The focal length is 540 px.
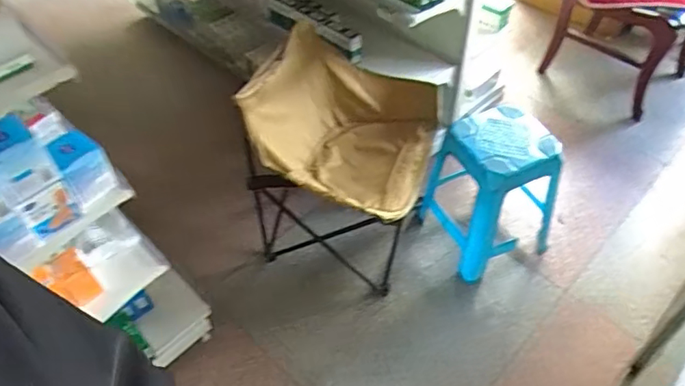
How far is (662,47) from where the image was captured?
6.571 feet

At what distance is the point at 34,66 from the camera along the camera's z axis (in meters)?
0.86

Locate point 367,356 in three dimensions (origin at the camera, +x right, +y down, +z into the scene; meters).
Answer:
(0.070, 0.453, 1.496)

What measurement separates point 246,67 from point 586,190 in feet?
4.34

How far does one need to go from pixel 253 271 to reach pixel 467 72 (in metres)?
1.02

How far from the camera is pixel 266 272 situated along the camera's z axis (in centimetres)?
167.9

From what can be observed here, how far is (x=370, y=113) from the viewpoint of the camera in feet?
5.35

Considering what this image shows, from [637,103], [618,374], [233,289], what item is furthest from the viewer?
[637,103]

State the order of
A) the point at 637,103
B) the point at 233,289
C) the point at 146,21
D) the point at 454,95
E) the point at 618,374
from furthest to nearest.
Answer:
the point at 146,21, the point at 637,103, the point at 454,95, the point at 233,289, the point at 618,374

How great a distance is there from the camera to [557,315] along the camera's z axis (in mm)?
1560

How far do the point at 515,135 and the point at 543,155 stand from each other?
0.329 feet

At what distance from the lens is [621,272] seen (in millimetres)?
1677

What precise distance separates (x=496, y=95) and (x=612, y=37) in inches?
32.42

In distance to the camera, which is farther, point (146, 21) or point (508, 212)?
point (146, 21)

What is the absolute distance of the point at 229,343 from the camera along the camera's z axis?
1535 millimetres

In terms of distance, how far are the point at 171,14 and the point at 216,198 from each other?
96.1 cm

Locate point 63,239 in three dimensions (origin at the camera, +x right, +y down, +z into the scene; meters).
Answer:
(-0.554, 0.093, 1.072)

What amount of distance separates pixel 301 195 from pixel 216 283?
0.38 meters

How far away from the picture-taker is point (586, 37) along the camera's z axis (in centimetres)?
233.8

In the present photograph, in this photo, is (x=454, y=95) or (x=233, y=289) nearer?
(x=233, y=289)

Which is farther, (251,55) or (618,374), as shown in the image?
(251,55)

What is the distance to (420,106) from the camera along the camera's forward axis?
1.60 metres

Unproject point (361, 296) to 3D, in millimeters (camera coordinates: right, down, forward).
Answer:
(58, 312, 1628)
